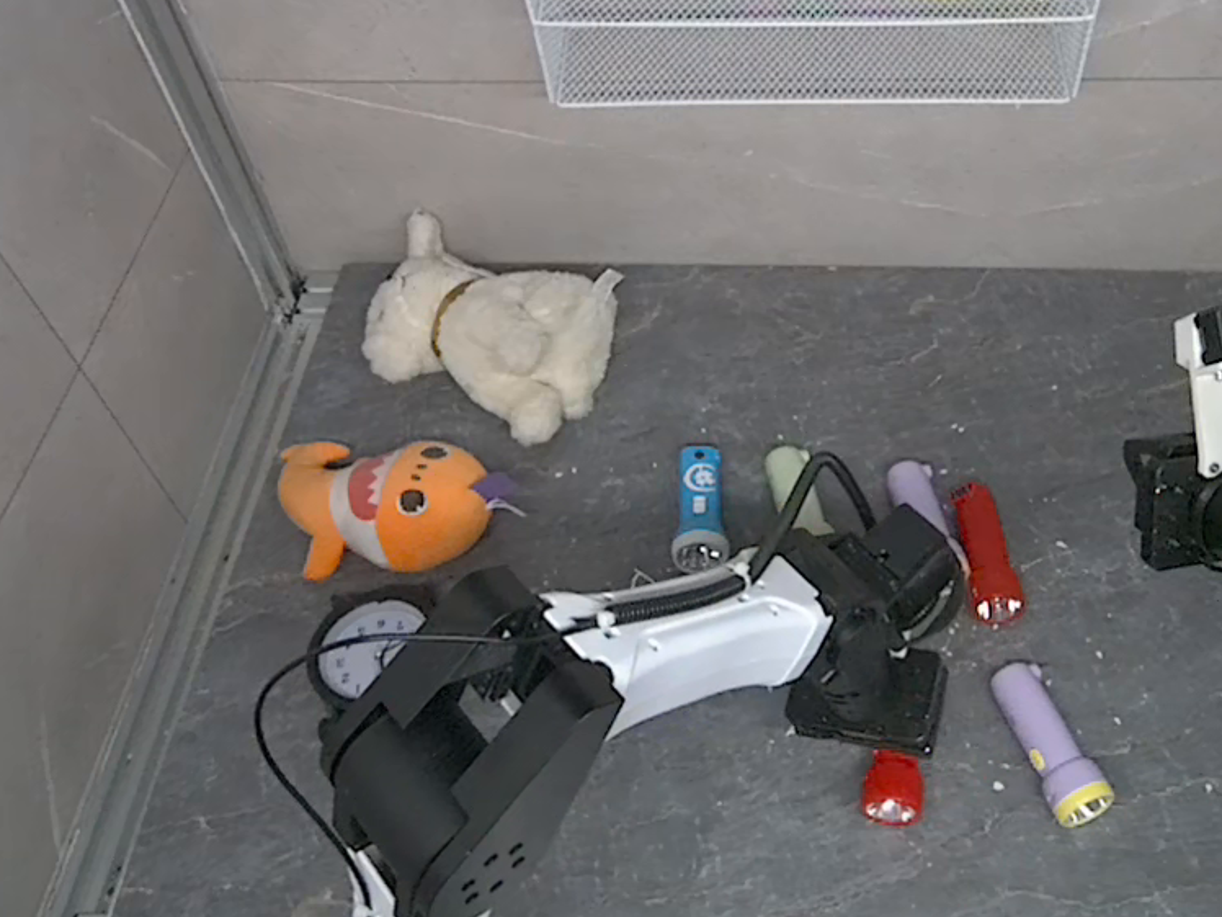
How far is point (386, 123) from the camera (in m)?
1.122
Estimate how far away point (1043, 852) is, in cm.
86.8
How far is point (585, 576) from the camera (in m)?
1.011
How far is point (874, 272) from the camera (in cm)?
124.1
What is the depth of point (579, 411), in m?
1.109
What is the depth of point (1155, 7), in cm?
103.2
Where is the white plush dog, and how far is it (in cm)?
(535, 347), 104.4 cm
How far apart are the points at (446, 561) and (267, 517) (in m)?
0.194
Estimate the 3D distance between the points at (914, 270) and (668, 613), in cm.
72.7
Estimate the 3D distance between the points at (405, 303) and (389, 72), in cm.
20.7
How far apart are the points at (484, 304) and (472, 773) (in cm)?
64.2
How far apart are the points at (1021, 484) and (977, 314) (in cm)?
21.2
